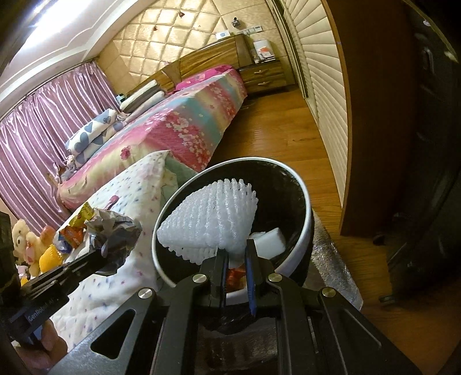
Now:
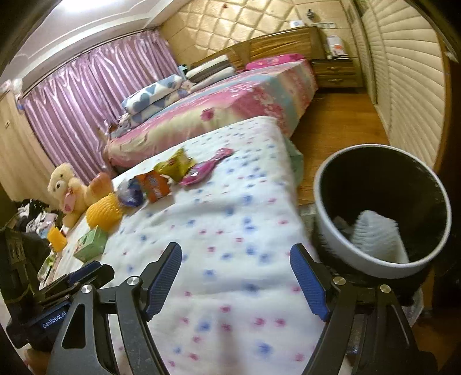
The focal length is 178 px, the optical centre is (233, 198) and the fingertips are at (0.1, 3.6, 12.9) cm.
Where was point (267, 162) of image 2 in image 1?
[130, 206]
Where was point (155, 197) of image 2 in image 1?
[76, 244]
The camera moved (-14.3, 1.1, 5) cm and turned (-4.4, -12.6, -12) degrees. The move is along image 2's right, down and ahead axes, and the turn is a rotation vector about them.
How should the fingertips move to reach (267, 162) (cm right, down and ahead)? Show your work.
In image 1: (130, 206)
Lens distortion: too large to triangulate
Depth by eye ≈ 22.1 cm
Right of the camera ≈ 4.3 cm
Down from the camera ≈ -4.6 cm
From the fingertips = (right, down, depth) − fingertips = (4.3, -4.6, 22.1) − (0.1, 3.6, 12.9) = (4.2, -8.2, 9.2) cm
Between the fingers? no
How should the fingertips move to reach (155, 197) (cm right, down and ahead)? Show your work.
In image 1: (76, 244)
Lens distortion: too large to triangulate
Depth by eye ≈ 26.2 cm
Right of the camera ≈ -12.3 cm
Down from the camera ≈ -0.2 cm
From the fingertips = (right, down, depth) − fingertips = (-12.3, -0.2, 26.2) − (0.1, 3.6, 12.9) = (-12.4, -3.8, 13.3) cm
Between the fingers? no
